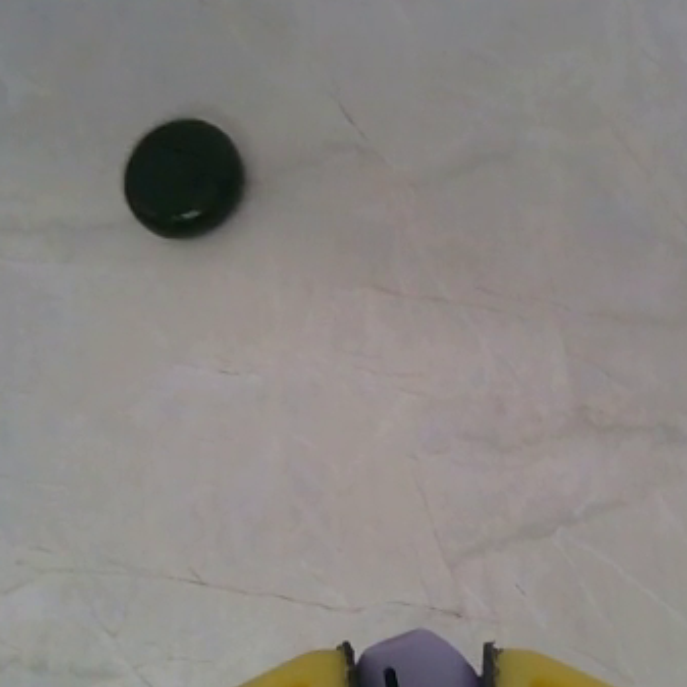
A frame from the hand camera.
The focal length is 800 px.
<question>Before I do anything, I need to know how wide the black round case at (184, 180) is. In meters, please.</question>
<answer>around 0.048 m</answer>
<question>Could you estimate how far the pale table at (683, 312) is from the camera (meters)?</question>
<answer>around 0.290 m</answer>
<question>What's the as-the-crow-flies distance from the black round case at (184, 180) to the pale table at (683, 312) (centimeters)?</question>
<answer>around 19.7 cm</answer>
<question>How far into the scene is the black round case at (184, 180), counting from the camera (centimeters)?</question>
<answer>around 31.4 cm</answer>
